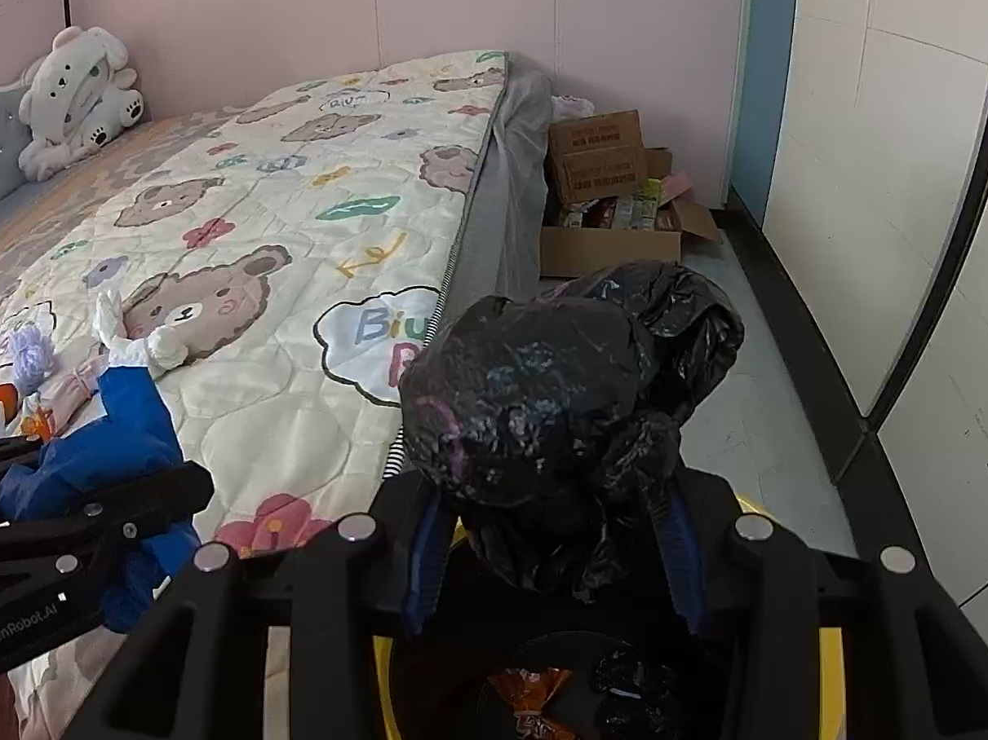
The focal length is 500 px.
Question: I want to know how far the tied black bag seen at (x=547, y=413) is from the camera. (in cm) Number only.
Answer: 8.0

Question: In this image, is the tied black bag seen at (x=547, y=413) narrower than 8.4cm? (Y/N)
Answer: Y.

